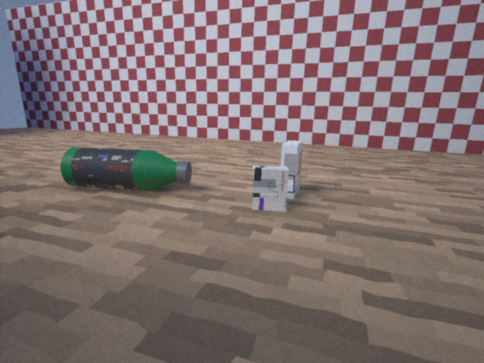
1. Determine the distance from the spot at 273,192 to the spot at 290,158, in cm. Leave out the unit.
6.1
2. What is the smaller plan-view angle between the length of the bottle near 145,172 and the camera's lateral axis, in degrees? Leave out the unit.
6
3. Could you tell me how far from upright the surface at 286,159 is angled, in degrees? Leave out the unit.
0
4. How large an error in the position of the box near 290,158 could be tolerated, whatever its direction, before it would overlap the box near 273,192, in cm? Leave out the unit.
3.1
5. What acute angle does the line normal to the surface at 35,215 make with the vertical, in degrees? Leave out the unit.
0
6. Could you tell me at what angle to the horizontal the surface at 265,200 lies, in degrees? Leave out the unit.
90
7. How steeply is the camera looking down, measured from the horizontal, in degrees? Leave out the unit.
15
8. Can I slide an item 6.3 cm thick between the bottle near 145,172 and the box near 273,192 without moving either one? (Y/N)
Y
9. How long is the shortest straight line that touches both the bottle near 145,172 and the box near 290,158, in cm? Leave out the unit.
12.6
